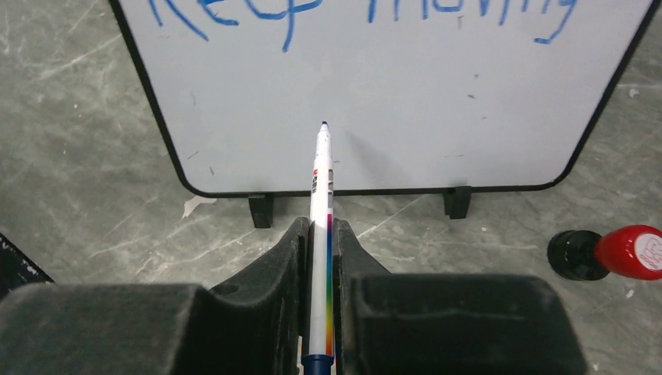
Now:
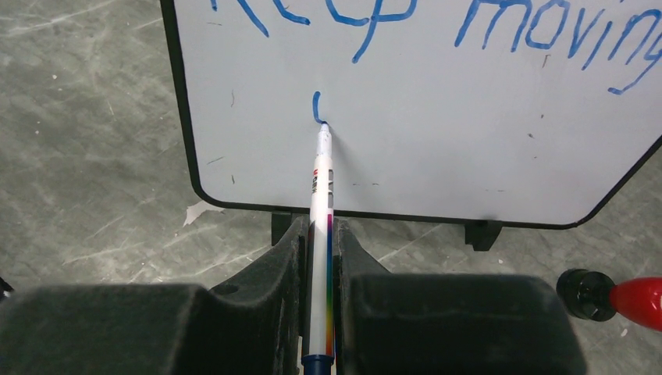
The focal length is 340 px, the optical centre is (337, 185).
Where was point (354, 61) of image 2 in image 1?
[284, 50]
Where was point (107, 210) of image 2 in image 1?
[120, 210]
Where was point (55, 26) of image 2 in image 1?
[74, 66]
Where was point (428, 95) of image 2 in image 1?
[358, 71]
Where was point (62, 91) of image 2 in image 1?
[82, 116]
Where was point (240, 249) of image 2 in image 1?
[231, 235]
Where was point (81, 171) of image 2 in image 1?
[99, 180]
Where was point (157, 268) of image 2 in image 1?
[162, 256]
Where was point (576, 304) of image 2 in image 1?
[569, 267]
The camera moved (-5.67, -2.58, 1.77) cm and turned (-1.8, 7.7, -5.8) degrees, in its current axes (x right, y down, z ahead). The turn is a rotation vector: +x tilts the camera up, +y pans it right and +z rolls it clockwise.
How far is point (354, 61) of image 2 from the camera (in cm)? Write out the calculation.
Match in image 1: (284, 50)
Lens distortion: small
Corrected for the turn = (284, 50) rotated by (1.8, -7.7, 5.8) degrees = (250, 26)
Disparity in x = 250 - 354 = -104 px
Pixels from centre = 250 - 337 = -87 px
Depth = (focal length * move right - pixels from centre * move ahead) / disparity = (340 * (-5.67) - (-87) * 1.77) / (-104) = (-1927.8 - (-153.99)) / (-104) = -1773.81 / (-104) = 17.1 cm
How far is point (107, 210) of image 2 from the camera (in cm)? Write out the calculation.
Match in image 1: (120, 210)
Lens distortion: small
Corrected for the turn = (120, 210) rotated by (1.8, -7.7, 5.8) degrees = (48, 175)
Disparity in x = 48 - 107 = -59 px
Pixels from centre = 48 - 337 = -289 px
Depth = (focal length * move right - pixels from centre * move ahead) / disparity = (340 * (-5.67) - (-289) * 1.77) / (-59) = (-1927.8 - (-511.53)) / (-59) = -1416.27 / (-59) = 24.0 cm
